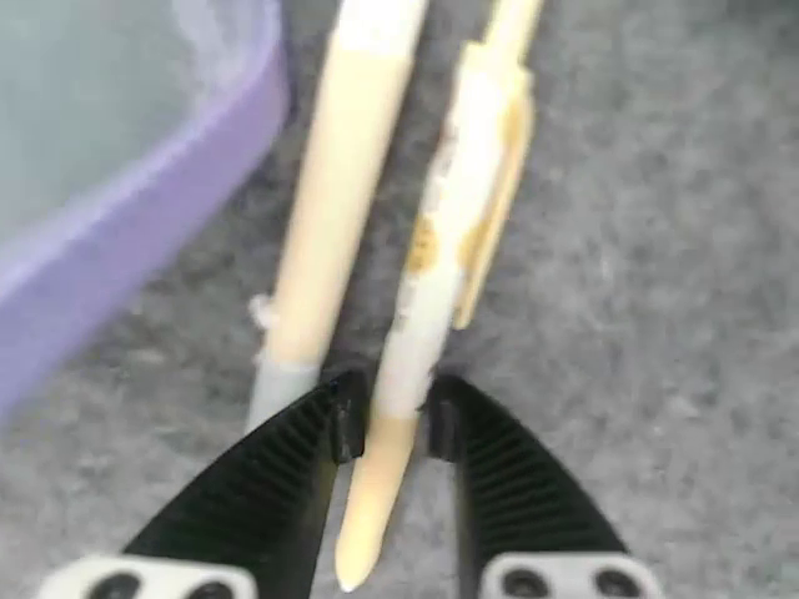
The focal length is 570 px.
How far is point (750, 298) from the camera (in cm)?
11.2
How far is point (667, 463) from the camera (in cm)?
13.6
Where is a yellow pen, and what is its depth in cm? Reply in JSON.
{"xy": [476, 169], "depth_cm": 9.5}
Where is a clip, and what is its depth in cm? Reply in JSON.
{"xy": [519, 117], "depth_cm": 9.2}
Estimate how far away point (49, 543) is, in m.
0.17
